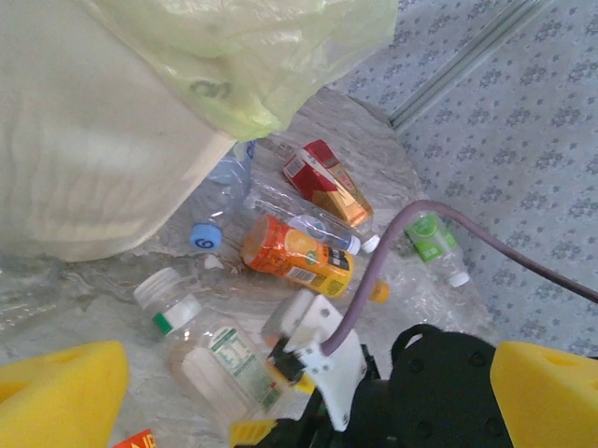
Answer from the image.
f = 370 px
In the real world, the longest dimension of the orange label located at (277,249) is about 132 mm.
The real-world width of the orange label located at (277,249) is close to 54 mm.
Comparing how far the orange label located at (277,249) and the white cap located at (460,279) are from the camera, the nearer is the orange label.
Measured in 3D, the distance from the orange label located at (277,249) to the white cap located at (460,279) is 408 mm.
